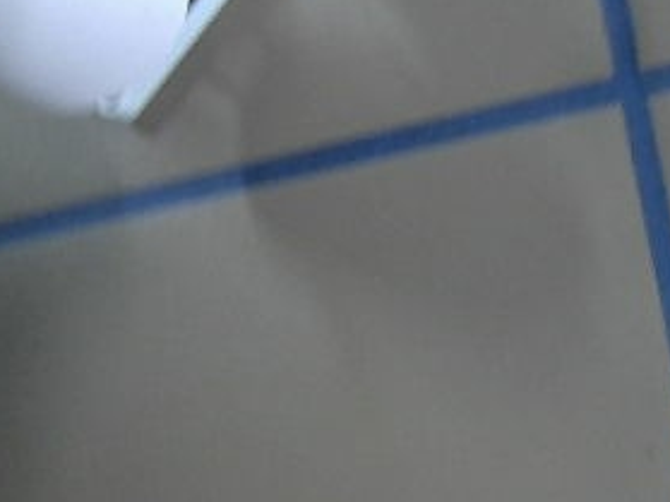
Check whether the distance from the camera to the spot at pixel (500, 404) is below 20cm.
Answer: No.
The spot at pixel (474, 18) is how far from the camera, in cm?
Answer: It's roughly 40.2cm from the lens.
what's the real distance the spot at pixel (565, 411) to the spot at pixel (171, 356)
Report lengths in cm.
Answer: Just about 14.7cm.
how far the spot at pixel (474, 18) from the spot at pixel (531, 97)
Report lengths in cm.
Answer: I'd say 3.5cm.
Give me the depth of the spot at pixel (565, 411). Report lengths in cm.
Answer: About 38.6cm.
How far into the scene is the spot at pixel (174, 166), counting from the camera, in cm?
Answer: It's 42.9cm away.
